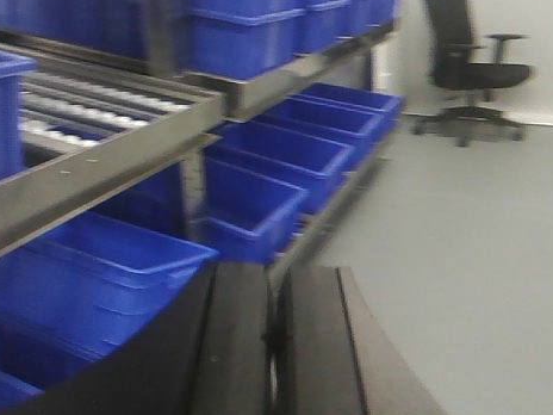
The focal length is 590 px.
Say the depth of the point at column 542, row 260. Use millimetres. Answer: 2111 mm
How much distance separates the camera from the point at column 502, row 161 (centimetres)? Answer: 319.0 cm
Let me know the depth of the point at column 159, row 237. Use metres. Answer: 1.300 m
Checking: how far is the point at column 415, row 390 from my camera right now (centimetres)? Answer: 8.3 cm
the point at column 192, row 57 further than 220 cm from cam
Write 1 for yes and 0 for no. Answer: 0
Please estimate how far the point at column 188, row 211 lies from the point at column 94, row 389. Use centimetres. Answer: 135.0 cm
